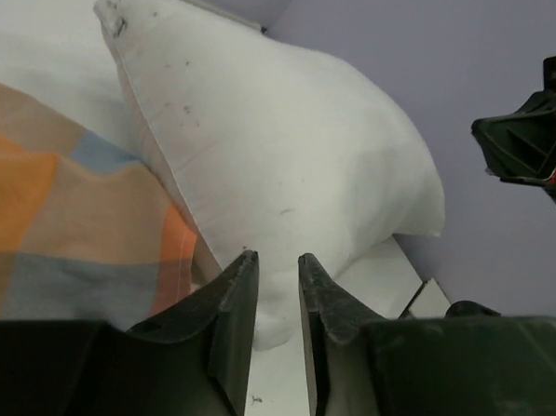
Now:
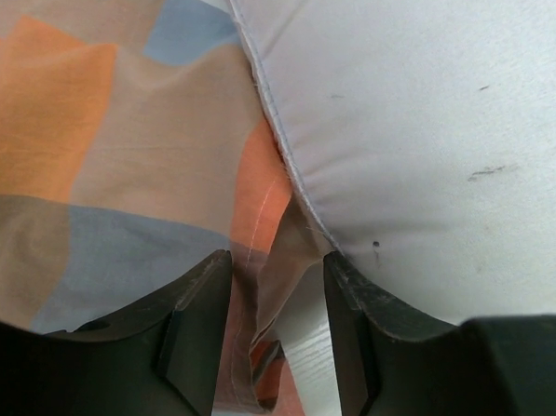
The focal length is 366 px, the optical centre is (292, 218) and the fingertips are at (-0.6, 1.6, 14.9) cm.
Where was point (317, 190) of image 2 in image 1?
[210, 230]
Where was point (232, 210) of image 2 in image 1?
[160, 245]
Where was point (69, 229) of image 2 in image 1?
[13, 270]
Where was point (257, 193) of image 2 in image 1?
[179, 233]
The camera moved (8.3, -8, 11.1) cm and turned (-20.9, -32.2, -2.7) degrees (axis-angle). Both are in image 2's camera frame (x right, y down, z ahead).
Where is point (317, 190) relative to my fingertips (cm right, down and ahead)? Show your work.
Match in image 1: (210, 230)
Lens distortion: small
Corrected for the turn = (210, 230) rotated by (20.9, 32.2, 2.7) degrees = (429, 87)
Disparity in x = 429 - 317 = 112 px
Pixels from centre = 429 - 292 = 137 px
Depth = (focal length * move right - pixels from centre * move ahead) / disparity = (366 * 8.3 - 137 * 11.1) / 112 = (3037.8 - 1520.7) / 112 = 1517.1 / 112 = 13.5 cm
Right of the camera = (x - centre x) * depth / focal length = (317 - 292) * 13.5 / 366 = 0.9 cm
Down from the camera = (y - centre y) * depth / focal length = (190 - 218) * 13.5 / 366 = -1.0 cm
Offset = (right, down, depth) - fingertips = (0.9, -1.0, 13.5) - (-0.6, 1.6, 14.9) = (1.5, -2.6, -1.4) cm
Between the fingers? no
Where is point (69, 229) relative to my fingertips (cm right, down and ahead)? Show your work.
Match in image 1: (13, 270)
Lens distortion: small
Corrected for the turn = (13, 270) rotated by (20.9, 32.2, 2.7) degrees = (259, 128)
Disparity in x = 259 - 69 = 190 px
Pixels from centre = 259 - 292 = -33 px
Depth = (focal length * move right - pixels from centre * move ahead) / disparity = (366 * 8.3 - (-33) * 11.1) / 190 = (3037.8 - (-366.3)) / 190 = 3404.1 / 190 = 17.9 cm
Right of the camera = (x - centre x) * depth / focal length = (69 - 292) * 17.9 / 366 = -10.9 cm
Down from the camera = (y - centre y) * depth / focal length = (229 - 218) * 17.9 / 366 = 0.5 cm
Offset = (right, down, depth) - fingertips = (-10.9, 0.5, 17.9) - (-0.6, 1.6, 14.9) = (-10.3, -1.1, 3.0) cm
Between the fingers? no
